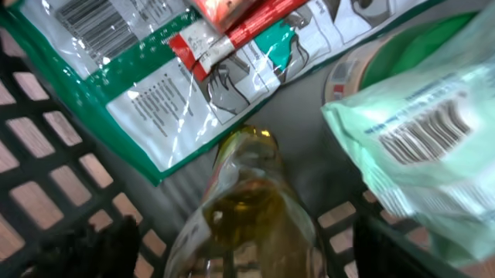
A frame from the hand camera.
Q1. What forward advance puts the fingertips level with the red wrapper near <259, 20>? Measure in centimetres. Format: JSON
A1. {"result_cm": 9.8}

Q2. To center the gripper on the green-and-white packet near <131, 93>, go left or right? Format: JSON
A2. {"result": "left"}

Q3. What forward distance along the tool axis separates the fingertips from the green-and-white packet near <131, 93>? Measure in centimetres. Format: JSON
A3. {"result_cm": 9.1}

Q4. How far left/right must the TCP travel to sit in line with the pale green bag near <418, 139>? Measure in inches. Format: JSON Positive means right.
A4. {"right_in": 2.0}

